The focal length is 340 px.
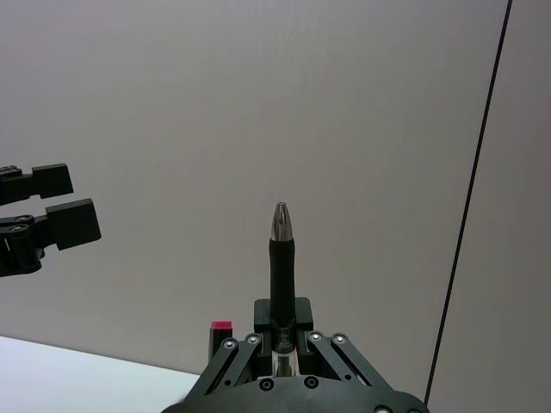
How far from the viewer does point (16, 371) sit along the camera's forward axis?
0.370 meters

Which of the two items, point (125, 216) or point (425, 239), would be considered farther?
point (125, 216)

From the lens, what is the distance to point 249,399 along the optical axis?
0.091m

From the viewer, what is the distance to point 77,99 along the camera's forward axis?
398 mm

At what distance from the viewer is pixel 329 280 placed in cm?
38.9

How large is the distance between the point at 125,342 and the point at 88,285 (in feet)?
0.281

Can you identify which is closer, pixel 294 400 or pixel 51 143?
pixel 294 400

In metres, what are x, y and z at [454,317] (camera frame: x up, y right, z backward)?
(-0.124, 0.203, -0.378)

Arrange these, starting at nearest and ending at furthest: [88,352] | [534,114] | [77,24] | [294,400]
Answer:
[294,400] → [534,114] → [77,24] → [88,352]

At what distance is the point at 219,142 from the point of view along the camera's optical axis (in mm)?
386

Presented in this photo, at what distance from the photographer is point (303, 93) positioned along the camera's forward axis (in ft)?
1.213

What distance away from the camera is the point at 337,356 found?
0.392 ft

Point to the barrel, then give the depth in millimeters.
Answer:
(281, 268), 139 millimeters

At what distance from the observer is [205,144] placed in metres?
0.388

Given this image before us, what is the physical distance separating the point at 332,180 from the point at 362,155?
0.138ft

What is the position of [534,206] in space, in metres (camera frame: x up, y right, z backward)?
(0.000, 0.275, -0.355)

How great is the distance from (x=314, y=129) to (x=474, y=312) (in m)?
0.271

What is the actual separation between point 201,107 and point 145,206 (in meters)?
0.136
